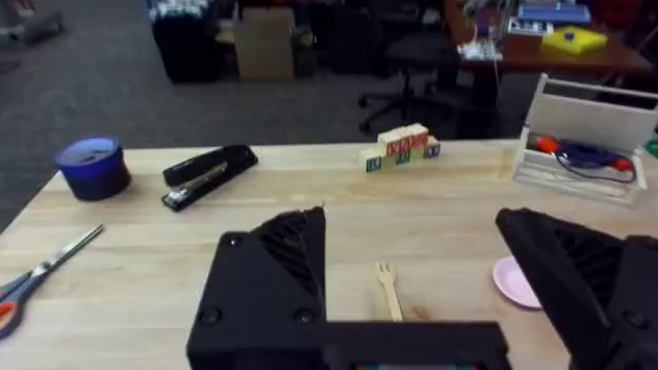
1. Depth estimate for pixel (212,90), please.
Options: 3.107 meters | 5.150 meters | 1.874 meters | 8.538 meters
3.107 meters
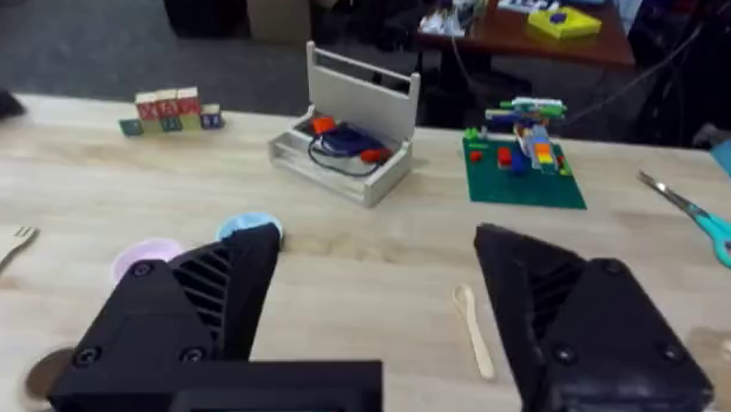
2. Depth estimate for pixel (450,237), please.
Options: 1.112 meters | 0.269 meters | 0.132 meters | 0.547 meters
0.547 meters
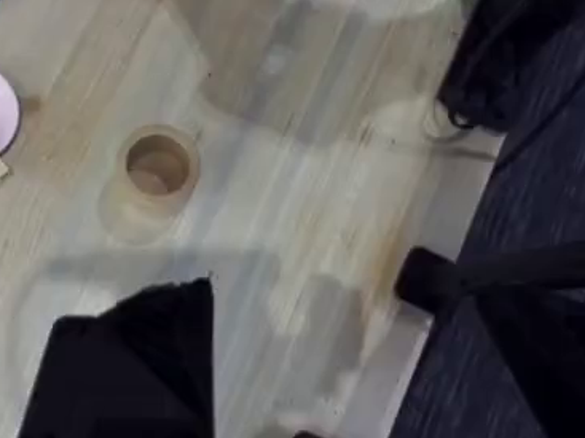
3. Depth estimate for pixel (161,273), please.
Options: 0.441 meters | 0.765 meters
0.441 meters
